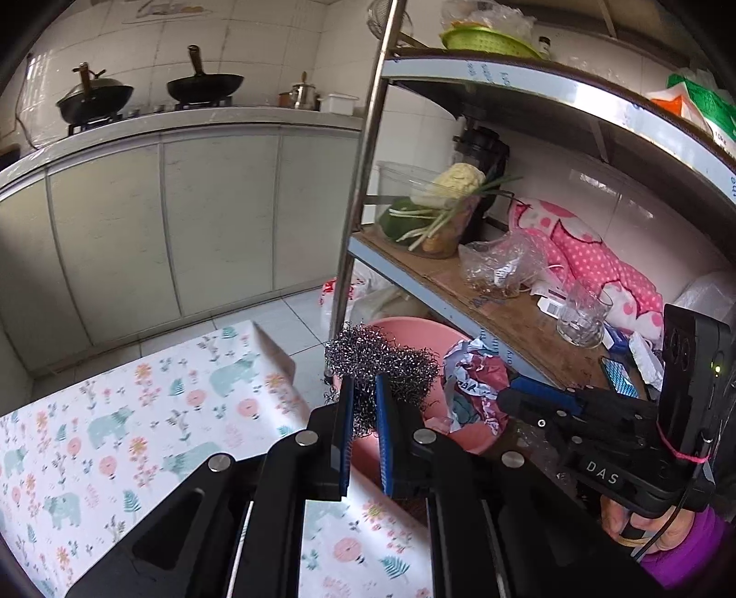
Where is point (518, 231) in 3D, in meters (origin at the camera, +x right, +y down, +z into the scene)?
(0.332, -0.179, 0.539)

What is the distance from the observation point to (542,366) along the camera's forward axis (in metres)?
0.34

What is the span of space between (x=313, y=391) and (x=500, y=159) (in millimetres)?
821

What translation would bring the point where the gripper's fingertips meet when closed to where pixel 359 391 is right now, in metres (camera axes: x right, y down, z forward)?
(-0.003, 0.004, 0.006)

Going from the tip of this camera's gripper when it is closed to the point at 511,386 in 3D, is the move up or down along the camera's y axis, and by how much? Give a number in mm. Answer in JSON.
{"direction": "down", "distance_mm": 20}

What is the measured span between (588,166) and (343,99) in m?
0.79

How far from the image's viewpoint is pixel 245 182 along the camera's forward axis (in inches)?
31.15

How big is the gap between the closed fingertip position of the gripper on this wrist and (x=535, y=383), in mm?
136

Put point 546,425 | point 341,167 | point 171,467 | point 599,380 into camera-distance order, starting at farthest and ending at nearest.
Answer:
1. point 341,167
2. point 599,380
3. point 171,467
4. point 546,425

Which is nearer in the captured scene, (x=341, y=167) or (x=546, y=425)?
(x=546, y=425)

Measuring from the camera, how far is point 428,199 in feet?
1.53

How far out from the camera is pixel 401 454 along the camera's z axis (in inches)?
2.91

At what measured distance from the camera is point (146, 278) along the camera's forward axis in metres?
0.72

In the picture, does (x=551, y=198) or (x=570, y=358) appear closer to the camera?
(x=570, y=358)

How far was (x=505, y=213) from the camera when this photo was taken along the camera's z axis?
0.66m

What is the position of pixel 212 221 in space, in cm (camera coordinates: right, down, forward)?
(-50.2, -29.6, 79.0)

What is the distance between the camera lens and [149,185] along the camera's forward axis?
22.81 inches

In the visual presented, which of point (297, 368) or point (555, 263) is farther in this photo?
point (297, 368)

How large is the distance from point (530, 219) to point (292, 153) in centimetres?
76.3

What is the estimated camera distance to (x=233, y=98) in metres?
0.95

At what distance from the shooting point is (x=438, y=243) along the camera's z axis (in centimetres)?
51.6

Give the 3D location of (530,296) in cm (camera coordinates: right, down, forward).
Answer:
(31.2, -3.2, 47.8)

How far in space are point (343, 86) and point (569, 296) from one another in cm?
122.8

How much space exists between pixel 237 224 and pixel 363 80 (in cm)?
79.0

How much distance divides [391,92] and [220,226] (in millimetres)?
789

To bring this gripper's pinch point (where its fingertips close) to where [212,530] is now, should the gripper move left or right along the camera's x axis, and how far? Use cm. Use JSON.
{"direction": "left", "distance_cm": 3.4}

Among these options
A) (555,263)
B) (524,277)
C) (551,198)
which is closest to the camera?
(524,277)
